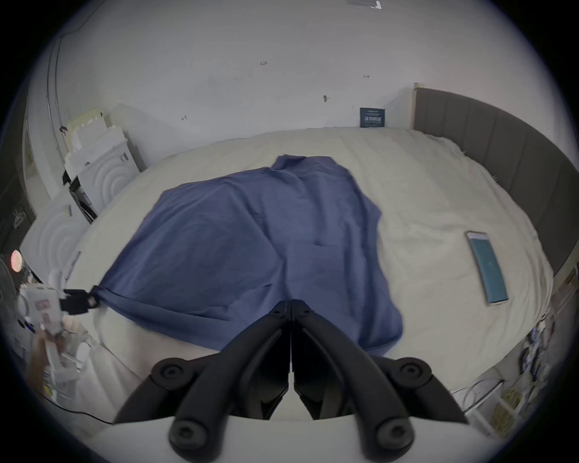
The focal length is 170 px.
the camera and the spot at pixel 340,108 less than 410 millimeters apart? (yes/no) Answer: no
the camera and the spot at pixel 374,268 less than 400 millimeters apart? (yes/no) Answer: yes
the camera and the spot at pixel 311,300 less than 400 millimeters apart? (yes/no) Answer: yes
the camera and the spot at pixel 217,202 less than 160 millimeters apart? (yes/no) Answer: no
